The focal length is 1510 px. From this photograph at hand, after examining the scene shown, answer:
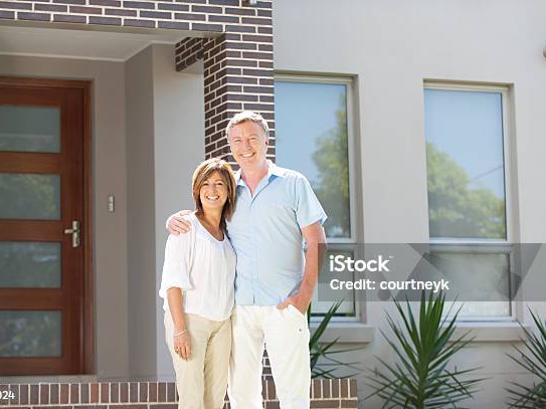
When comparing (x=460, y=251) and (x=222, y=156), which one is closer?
(x=222, y=156)

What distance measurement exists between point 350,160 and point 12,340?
11.1ft

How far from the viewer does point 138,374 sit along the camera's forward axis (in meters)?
13.0

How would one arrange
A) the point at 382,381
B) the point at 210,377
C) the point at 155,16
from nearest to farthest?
the point at 210,377 < the point at 155,16 < the point at 382,381

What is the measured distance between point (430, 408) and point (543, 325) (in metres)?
1.54

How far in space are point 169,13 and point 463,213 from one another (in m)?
4.56

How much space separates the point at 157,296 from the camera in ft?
41.6

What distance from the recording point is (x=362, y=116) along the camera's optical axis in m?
13.5

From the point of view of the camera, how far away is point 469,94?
14.2m

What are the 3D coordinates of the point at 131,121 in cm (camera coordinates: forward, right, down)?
(1350, -127, -75)

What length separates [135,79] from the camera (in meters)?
13.4

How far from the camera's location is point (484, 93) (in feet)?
46.8

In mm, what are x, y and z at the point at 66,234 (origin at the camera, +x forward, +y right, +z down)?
(13474, -1840, 269)

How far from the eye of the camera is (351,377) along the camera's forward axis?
13067 mm

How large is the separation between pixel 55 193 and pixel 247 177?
6.03 meters

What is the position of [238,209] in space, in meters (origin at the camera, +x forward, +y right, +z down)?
(7.69, -0.17, 0.03)

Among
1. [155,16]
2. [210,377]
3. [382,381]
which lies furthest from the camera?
[382,381]

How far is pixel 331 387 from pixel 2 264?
159 inches

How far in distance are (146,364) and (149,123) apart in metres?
2.06

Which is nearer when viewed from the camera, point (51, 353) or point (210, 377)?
point (210, 377)

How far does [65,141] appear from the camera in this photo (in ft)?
44.6

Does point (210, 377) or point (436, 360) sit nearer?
point (210, 377)

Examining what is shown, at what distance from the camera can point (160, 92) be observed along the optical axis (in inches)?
506
